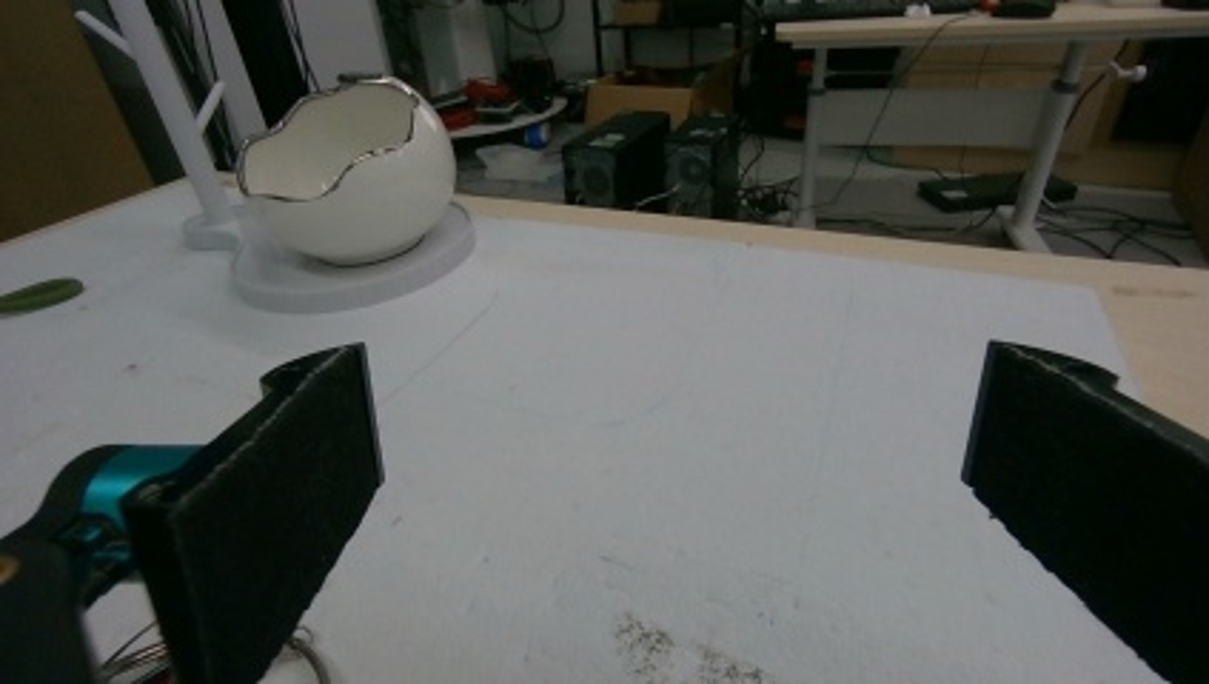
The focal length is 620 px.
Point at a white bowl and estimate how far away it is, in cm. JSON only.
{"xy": [366, 126], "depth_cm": 43.5}
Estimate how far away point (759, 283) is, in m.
0.372
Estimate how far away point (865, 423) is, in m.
0.267
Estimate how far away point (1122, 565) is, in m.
0.065
